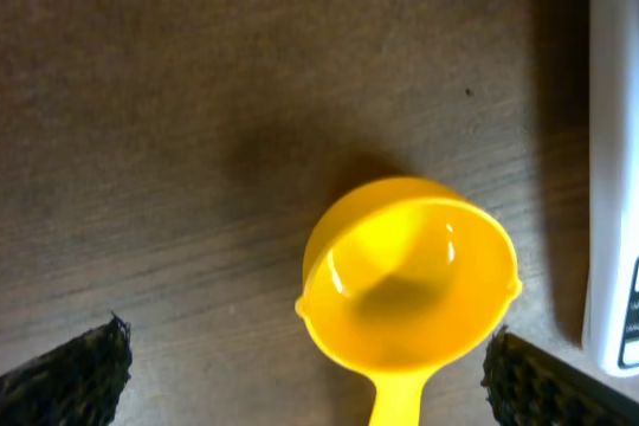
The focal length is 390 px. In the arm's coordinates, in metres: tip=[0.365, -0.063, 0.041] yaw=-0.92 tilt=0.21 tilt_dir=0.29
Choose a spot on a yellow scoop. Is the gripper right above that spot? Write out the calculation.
Yellow scoop: at (412, 284)
Where the gripper would land: (305, 310)
Error right in the image ≈ 0.041 m
Error up in the image ≈ -0.004 m
Image right, in the arm's axes = (cos(yaw), sin(yaw)) = (cos(-0.92), sin(-0.92)) = (0.606, -0.796)
Image up, in the arm's axes = (-sin(yaw), cos(yaw)) = (0.796, 0.606)
Move = error right · image right + error up · image up = 0.041 · (0.606, -0.796) + (-0.004) · (0.796, 0.606) = (0.022, -0.035) m
New position = tip + move = (0.365, -0.063) + (0.022, -0.035) = (0.387, -0.098) m
Length of the move = √(0.022² + (-0.035)²) = 0.041 m
Lined up (within 0.02 m)? 0.041 ≥ 0.02, so no
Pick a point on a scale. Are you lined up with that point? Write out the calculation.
Scale: at (638, 312)
Where the gripper would land: (305, 310)
Error right in the image ≈ 0.125 m
Error up in the image ≈ -0.013 m
Image right, in the arm's axes = (cos(yaw), sin(yaw)) = (cos(-0.92), sin(-0.92)) = (0.606, -0.796)
Image up, in the arm's axes = (-sin(yaw), cos(yaw)) = (0.796, 0.606)
Move = error right · image right + error up · image up = 0.125 · (0.606, -0.796) + (-0.013) · (0.796, 0.606) = (0.065, -0.107) m
New position = tip + move = (0.365, -0.063) + (0.065, -0.107) = (0.430, -0.170) m
Length of the move = √(0.065² + (-0.107)²) = 0.125 m
Lined up (within 0.02 m)? 0.125 ≥ 0.02, so no
